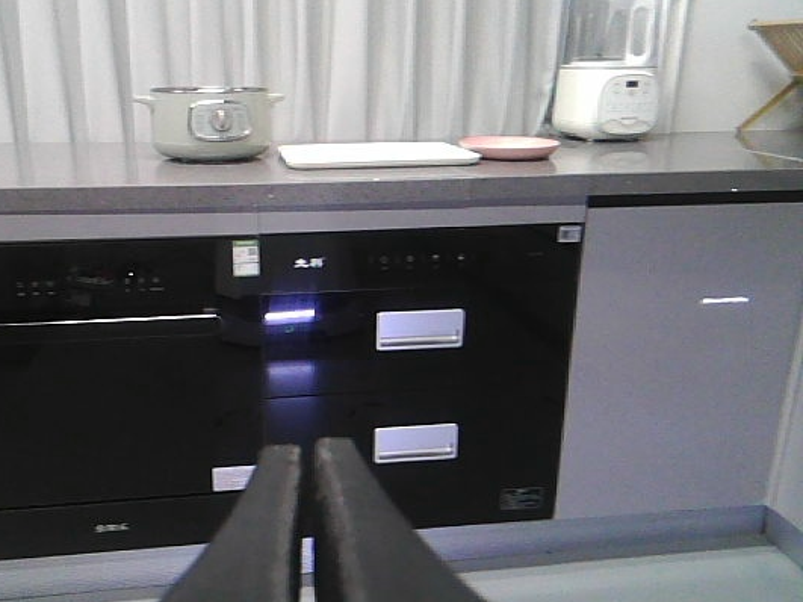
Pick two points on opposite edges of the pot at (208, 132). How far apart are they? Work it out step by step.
Physical size ≈ 13.7 cm
Edges: (208, 86), (208, 161)
Size in the image = 161 − 86 = 75 px
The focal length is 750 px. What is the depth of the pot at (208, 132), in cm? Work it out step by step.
Depth = focal length × physical size ÷ size in the image = 750 × 13.7 ÷ 75 = 137.0 cm
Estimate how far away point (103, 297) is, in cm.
129.2
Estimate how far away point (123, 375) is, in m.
1.337
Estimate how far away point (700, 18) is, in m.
1.884
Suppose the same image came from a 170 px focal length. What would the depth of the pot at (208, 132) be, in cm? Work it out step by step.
Depth = focal length × physical size ÷ size in the image = 170 × 13.7 ÷ 75 = 31.1 cm
